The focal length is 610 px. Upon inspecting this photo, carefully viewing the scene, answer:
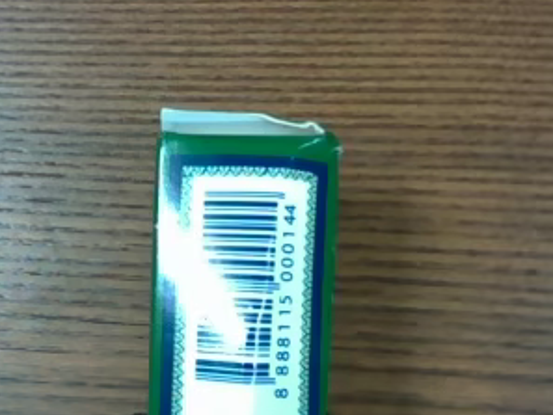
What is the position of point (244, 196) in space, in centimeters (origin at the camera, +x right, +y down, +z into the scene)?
(-0.4, -0.1, 7.4)

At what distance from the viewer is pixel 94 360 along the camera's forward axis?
10.9cm

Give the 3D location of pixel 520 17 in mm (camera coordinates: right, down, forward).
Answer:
(46, -36, 118)

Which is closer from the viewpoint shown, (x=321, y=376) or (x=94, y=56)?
(x=321, y=376)

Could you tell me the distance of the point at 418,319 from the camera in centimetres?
11.1

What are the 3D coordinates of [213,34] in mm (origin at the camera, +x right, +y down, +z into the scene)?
(-12, -34, 117)

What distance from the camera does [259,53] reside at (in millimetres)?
117

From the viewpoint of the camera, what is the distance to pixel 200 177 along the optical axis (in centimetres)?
7.4

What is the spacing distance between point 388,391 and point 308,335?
41 mm

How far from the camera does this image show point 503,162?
0.12 m

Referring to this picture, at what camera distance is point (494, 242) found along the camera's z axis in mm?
113

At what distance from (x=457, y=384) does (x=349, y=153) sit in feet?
0.15

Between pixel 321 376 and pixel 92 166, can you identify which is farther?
pixel 92 166

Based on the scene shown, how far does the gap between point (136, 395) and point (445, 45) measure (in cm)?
8.7

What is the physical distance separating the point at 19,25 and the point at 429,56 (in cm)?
8.0

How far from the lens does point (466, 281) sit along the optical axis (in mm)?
112

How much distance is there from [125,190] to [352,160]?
0.04 metres

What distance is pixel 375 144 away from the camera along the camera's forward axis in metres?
0.12

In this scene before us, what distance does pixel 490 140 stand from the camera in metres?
0.12
